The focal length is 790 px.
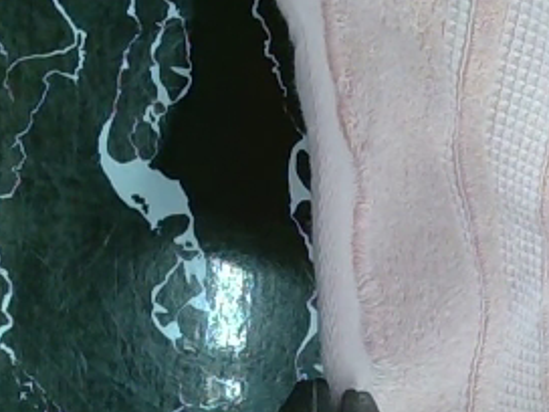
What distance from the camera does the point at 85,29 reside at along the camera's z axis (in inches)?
8.67

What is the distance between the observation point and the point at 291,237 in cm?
24.6

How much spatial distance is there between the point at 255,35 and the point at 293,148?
34mm

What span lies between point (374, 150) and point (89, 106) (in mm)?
84

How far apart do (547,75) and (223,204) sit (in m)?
0.111

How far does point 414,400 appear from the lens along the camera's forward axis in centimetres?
25.3

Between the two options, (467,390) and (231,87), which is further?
(467,390)

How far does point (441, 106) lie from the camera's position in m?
0.243

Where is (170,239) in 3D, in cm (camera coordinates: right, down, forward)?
(-3.0, 1.0, 23.7)

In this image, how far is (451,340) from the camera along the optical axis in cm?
25.5

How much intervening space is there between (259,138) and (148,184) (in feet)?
0.115

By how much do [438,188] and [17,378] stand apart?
0.140 m

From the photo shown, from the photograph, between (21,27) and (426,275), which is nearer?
(21,27)

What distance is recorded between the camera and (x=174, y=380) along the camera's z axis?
0.246 metres

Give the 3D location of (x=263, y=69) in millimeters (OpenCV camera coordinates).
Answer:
(-3, -39, 234)

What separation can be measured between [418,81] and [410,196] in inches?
1.38

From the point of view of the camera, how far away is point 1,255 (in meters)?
0.226

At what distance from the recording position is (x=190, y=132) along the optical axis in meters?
0.232

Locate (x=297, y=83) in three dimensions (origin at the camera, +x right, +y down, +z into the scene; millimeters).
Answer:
(7, -35, 235)

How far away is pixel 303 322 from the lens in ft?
0.831
